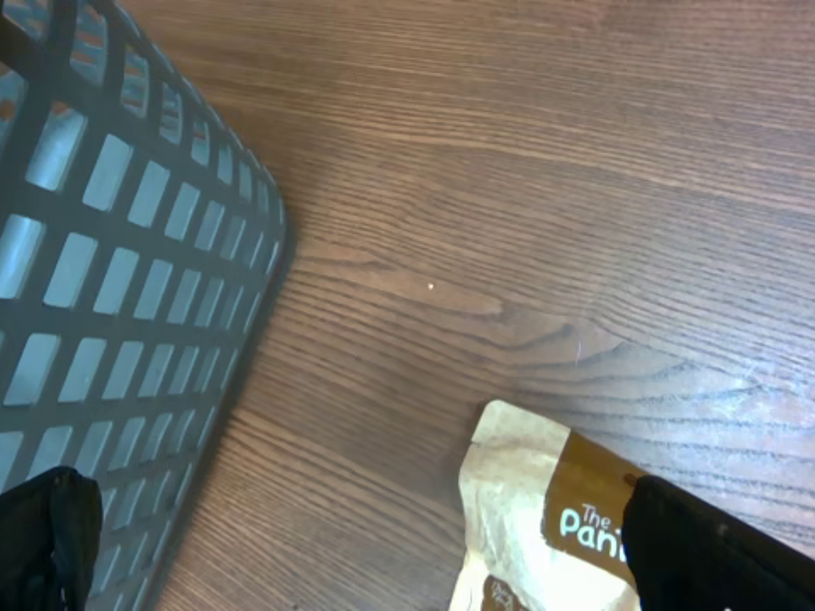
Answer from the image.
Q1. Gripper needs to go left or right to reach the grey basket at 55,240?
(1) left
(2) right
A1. 1

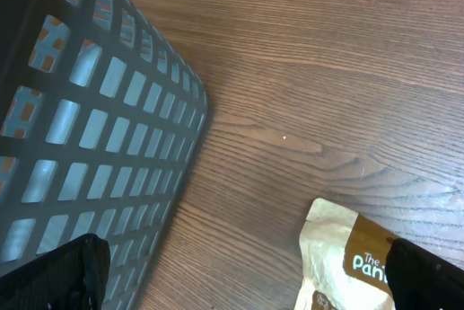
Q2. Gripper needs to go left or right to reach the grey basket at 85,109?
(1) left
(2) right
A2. 1

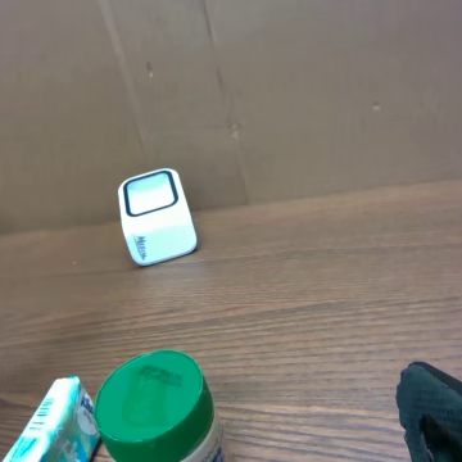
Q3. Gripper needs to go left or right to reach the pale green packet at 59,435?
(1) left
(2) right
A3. 1

